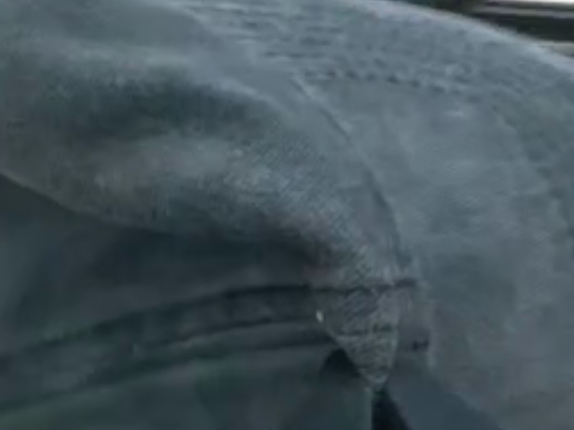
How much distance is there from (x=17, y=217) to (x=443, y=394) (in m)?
0.081

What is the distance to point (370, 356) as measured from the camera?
111 millimetres

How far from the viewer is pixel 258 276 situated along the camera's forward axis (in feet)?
0.381

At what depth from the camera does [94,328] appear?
0.405 ft

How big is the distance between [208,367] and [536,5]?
48.3 cm

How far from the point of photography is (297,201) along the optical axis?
4.43 inches

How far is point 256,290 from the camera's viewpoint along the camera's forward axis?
0.382ft

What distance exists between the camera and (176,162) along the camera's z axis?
0.378 ft

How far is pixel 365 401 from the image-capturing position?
0.279ft

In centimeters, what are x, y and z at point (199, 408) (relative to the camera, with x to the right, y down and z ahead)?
(-1.4, 3.2, 12.0)

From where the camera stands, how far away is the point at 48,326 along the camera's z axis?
126 mm

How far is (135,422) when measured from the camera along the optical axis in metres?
0.122

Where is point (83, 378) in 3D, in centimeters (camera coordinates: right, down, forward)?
(-3.4, 2.8, 12.4)

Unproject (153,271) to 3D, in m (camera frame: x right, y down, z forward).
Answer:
(-0.022, 0.009, 0.121)
